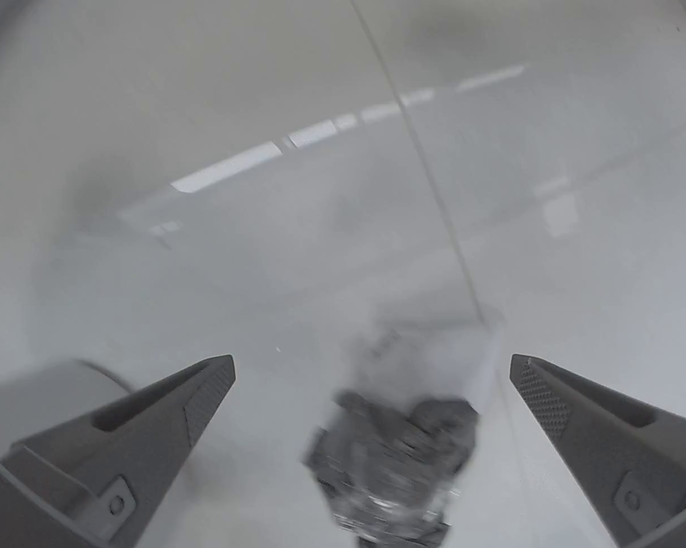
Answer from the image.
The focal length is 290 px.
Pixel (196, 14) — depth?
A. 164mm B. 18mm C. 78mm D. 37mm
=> A
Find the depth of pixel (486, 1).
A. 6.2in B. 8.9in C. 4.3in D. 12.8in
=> A
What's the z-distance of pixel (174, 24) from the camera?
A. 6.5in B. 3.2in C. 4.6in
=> A
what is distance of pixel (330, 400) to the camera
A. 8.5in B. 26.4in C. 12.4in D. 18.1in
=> A
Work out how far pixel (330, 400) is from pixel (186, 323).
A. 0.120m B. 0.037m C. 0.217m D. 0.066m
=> A
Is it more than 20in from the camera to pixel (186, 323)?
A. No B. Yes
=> A
